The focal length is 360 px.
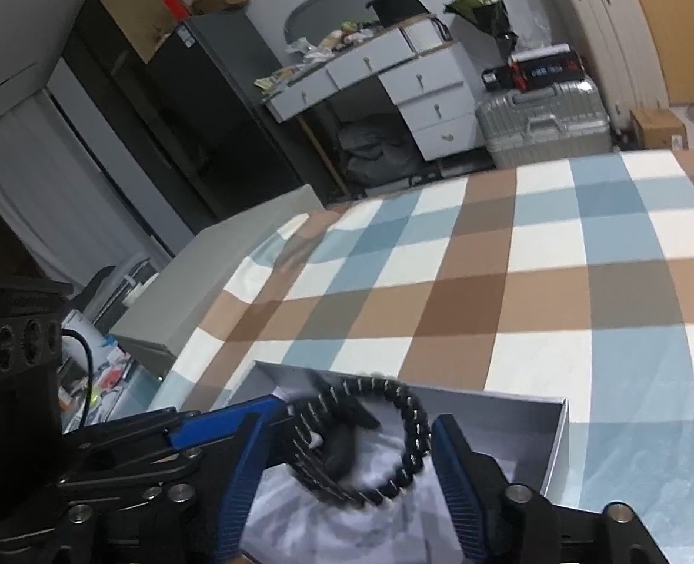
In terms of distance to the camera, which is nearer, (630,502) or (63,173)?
(630,502)

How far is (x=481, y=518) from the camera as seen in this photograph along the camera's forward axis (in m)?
0.062

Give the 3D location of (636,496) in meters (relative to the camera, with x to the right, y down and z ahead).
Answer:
(0.129, 0.089, 0.099)

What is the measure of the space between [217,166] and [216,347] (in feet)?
6.673

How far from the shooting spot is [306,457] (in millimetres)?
121

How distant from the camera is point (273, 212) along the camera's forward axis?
59.0 cm

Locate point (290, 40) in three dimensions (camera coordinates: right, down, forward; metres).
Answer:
(-0.325, -1.415, 1.757)

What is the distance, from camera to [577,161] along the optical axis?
1.086ft

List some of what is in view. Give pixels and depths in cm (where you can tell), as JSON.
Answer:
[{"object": "plaid-covered table", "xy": [605, 295], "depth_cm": 19.3}, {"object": "white-lined open box", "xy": [554, 437]}, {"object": "black spiral hair tie", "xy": [376, 443]}]

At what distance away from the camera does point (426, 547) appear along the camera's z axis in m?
0.133

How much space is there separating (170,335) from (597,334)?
1.430 feet

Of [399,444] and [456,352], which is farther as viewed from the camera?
[456,352]

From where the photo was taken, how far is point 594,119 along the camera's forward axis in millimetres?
924

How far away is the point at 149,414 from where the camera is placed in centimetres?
17.5

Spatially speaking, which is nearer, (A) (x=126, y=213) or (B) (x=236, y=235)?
(B) (x=236, y=235)

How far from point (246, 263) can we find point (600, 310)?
0.426m

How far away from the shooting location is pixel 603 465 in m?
0.121

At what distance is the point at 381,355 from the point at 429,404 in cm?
11.8
